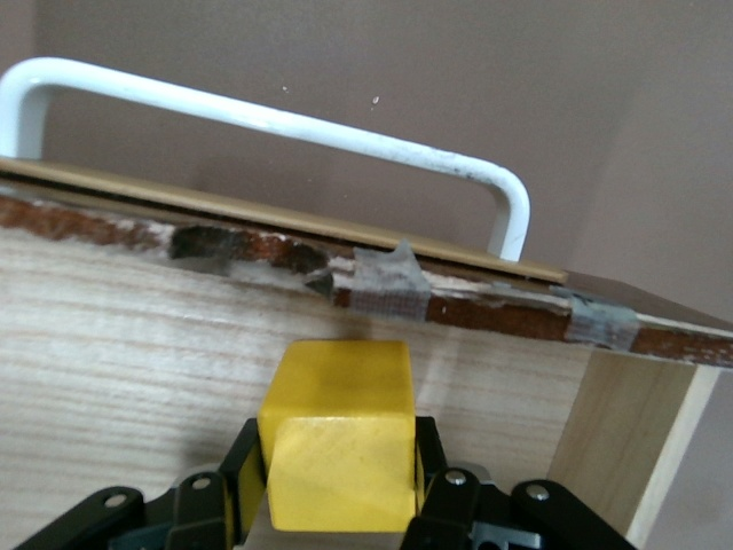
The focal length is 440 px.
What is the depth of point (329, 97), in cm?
26.8
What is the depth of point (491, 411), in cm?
20.0
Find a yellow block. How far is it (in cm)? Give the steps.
Pixel: (339, 440)
Opposite edges: (259, 436), (415, 436)
Span in the image = 415 − 259 = 156 px
Physical span ≈ 4.9 cm
Depth = focal length × physical span ÷ span in the image = 440 × 4.9 ÷ 156 = 13.8 cm
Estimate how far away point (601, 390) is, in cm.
19.0
